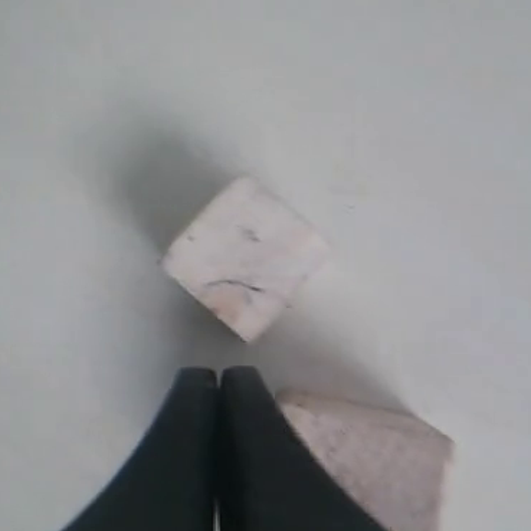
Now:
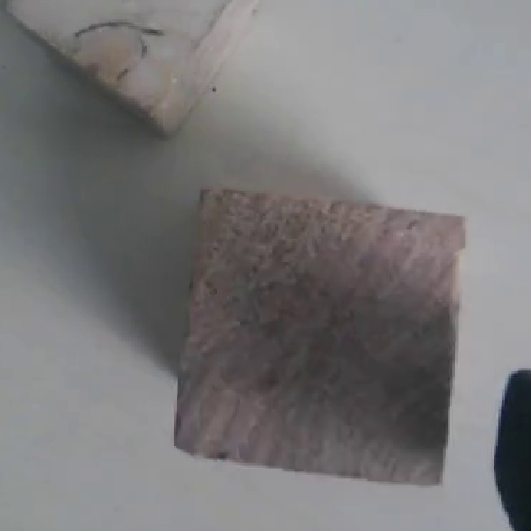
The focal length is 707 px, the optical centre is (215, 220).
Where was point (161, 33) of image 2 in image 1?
[262, 291]
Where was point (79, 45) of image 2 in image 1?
[207, 293]
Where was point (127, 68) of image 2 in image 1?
[237, 312]
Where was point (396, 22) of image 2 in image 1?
[428, 272]
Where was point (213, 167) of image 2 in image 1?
[285, 364]
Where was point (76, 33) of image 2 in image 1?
[205, 285]
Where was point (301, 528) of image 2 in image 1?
out of view
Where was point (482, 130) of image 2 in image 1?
[487, 359]
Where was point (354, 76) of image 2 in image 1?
[394, 308]
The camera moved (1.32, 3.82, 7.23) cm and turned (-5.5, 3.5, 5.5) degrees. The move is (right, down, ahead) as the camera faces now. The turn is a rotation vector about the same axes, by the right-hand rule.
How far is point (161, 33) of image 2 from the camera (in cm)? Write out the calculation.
Match in image 1: (262, 291)
Lens distortion: small
With the camera's turn undone = (262, 291) rotated by (5.5, -3.5, -5.5) degrees = (222, 220)
Parallax in y = 220 - 33 = 187 px
Pixels from centre = 220 - 220 = 0 px
Depth = (focal length × move down - pixels from centre × move ahead) / parallax = (707 × 3.82 - 0 × 7.23) / 187 = (2700.74 - 0) / 187 = 2700.74 / 187 = 14.4 cm
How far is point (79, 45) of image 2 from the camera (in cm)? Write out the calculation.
Match in image 1: (207, 293)
Lens distortion: small
With the camera's turn undone = (207, 293) rotated by (5.5, -3.5, -5.5) degrees = (168, 228)
Parallax in y = 228 - 45 = 183 px
Pixels from centre = 228 - 220 = 8 px
Depth = (focal length × move down - pixels from centre × move ahead) / parallax = (707 × 3.82 - 8 × 7.23) / 183 = (2700.74 - 57.84) / 183 = 2642.9 / 183 = 14.4 cm
